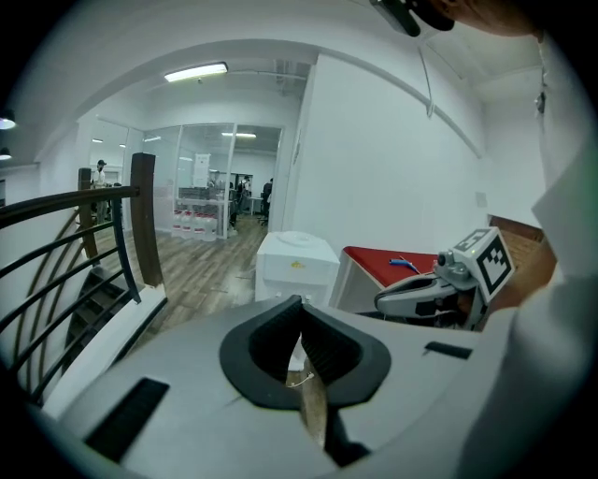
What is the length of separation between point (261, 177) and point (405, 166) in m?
4.07

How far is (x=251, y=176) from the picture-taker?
4.08 m

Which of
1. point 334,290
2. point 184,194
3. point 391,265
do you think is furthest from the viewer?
point 184,194

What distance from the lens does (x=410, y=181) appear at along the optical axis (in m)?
0.89

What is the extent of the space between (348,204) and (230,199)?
329.0 centimetres

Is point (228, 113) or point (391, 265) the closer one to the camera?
point (391, 265)

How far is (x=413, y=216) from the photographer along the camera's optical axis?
973 mm

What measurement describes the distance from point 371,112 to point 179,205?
354.3 centimetres

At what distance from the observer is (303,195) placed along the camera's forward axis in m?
0.83

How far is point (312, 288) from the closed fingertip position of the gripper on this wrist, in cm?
43.4

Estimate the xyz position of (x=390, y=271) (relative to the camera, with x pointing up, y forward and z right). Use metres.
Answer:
(-0.194, 0.663, 0.481)

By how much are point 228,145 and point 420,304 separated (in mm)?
3301

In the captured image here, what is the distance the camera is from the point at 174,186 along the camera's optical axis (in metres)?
2.28

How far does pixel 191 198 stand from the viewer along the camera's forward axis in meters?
2.48

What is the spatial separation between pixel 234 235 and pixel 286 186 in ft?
5.25

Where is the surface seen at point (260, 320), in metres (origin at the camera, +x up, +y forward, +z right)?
(-0.047, 0.070, -0.022)

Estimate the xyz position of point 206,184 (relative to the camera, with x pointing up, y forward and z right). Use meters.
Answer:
(1.026, 2.447, -1.899)

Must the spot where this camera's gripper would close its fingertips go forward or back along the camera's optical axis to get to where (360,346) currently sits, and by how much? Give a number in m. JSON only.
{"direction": "back", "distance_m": 0.061}

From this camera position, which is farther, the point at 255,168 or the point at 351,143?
the point at 255,168

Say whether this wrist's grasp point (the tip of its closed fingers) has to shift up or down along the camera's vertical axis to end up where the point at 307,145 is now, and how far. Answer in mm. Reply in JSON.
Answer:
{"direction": "up", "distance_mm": 587}

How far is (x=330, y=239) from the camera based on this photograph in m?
0.93

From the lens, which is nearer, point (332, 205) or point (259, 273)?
point (259, 273)

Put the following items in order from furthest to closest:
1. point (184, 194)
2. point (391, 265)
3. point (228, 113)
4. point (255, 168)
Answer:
point (255, 168) → point (184, 194) → point (228, 113) → point (391, 265)

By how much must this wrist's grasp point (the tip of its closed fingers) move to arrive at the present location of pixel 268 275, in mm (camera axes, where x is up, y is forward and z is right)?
(-89, 370, -119)

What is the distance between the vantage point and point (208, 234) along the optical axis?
2434 millimetres

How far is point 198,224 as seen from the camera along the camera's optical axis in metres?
2.36

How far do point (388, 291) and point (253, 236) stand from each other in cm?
328.6
